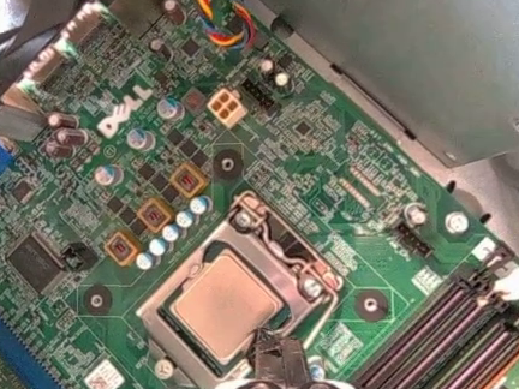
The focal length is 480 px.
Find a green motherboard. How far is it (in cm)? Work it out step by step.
Pixel: (46, 247)
Edges: (56, 382), (334, 86)
Apparent size = √((334 - 56)² + (382 - 86)²) = 406 px
Real size ≈ 16.4 cm
Depth = focal length · real size / apparent size = 480 · 16.4 / 406 = 19.4 cm
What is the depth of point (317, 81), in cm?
18.8
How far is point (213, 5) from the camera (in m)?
0.196
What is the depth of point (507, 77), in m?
0.100
